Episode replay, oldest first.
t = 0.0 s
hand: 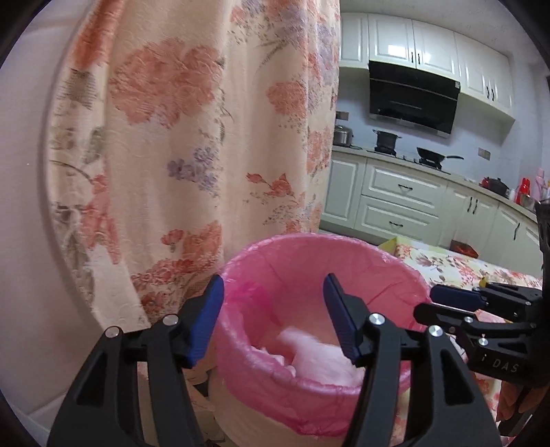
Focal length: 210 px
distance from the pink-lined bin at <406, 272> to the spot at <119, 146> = 13 inches
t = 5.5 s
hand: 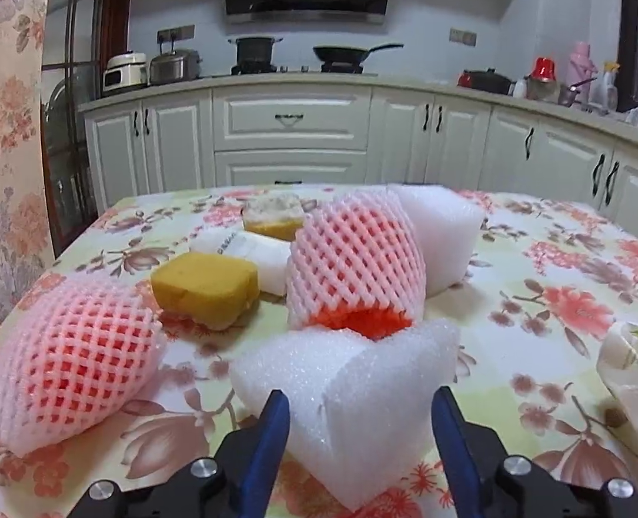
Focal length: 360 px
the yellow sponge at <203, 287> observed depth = 8 inches
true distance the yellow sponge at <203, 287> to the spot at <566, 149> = 48 inches
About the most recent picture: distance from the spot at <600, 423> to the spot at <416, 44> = 88 inches
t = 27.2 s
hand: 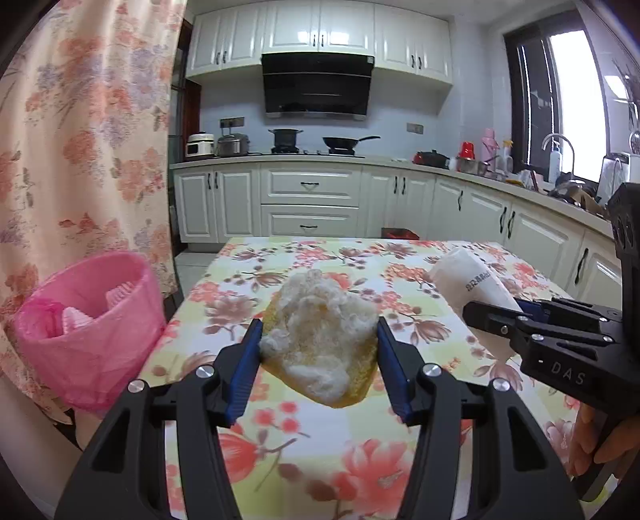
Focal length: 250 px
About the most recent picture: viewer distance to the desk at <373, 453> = 6 inches
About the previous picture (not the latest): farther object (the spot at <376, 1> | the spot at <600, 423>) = the spot at <376, 1>
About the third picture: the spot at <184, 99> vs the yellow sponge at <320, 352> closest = the yellow sponge at <320, 352>
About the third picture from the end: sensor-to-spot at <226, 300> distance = 7 inches
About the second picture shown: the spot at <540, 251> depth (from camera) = 13 inches
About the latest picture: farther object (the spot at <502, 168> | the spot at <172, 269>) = the spot at <502, 168>
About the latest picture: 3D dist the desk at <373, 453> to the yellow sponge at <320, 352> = 5 inches
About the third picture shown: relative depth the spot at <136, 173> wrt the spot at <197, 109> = -56 inches
